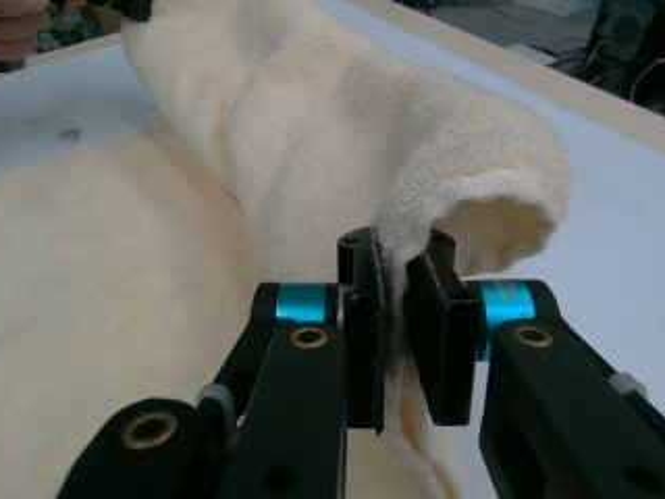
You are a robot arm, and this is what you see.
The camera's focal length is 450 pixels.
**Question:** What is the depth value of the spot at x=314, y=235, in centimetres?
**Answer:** 17.4

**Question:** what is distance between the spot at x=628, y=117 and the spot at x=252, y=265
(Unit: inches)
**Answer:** 11.8

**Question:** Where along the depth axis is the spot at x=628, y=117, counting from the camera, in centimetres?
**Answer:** 33.4

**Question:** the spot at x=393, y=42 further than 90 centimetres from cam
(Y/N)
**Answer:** N.

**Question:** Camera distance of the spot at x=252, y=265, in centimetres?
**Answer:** 25.8

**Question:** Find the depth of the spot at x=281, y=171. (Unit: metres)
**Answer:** 0.196

